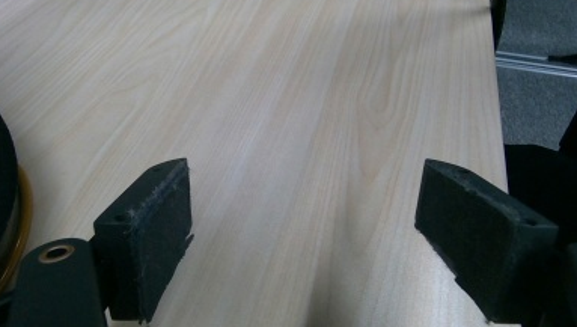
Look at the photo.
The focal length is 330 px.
As the crow flies, the surface at [502, 47] to the surface at [485, 177] is 140 centimeters.
As the crow flies, the surface at [475, 106] to the surface at [131, 264] is 21 centimeters.
As the crow flies, the surface at [452, 86] to the surface at [440, 118] is 3 centimeters.
Along the optical axis, the surface at [452, 86] is offset behind the surface at [485, 177] by 4 centimeters.
From the look of it, the surface at [131, 264] is 7 centimeters from the camera.
Along the camera's viewing axis, the surface at [475, 106] is 21 centimeters out.
The depth of the surface at [502, 47] is 129 centimeters.
The surface at [202, 92] has a depth from the camera of 22 centimeters.
